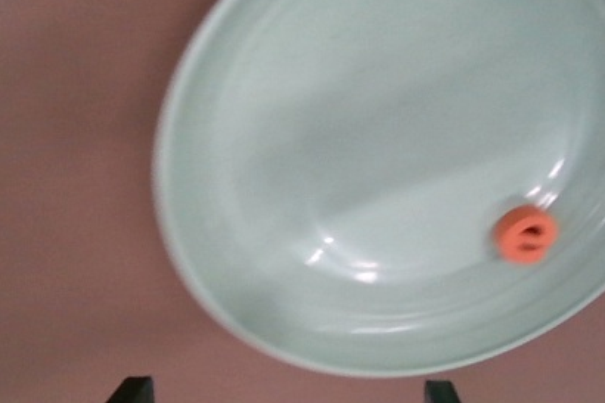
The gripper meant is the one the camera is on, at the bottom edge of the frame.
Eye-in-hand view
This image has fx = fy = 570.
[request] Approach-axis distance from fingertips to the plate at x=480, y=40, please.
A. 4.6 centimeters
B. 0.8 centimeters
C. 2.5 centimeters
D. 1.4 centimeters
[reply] A. 4.6 centimeters
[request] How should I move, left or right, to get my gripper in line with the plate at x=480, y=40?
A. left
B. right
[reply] B. right
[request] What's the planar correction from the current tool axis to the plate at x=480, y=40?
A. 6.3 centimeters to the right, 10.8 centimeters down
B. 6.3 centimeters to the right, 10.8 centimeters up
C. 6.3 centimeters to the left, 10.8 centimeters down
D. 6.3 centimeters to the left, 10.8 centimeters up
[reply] B. 6.3 centimeters to the right, 10.8 centimeters up
